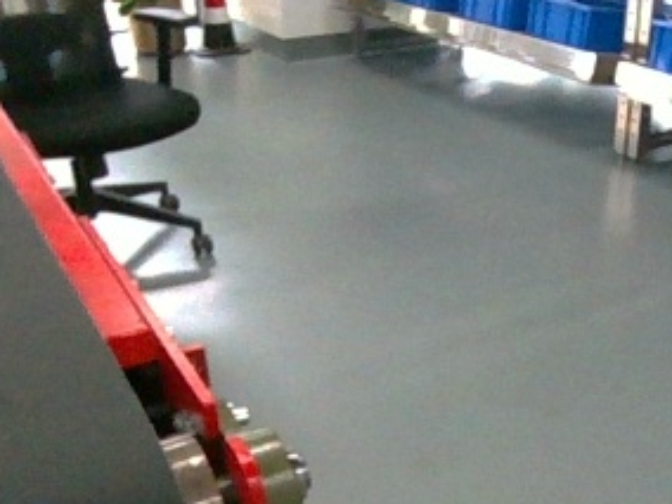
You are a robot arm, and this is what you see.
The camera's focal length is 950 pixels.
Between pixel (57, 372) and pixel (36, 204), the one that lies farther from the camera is pixel (36, 204).
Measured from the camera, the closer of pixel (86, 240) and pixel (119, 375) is pixel (119, 375).
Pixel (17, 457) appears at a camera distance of 19.8 in.
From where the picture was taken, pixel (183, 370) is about 22.8 in away.
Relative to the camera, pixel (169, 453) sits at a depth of 20.4 in.
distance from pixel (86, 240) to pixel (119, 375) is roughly 9.2 in
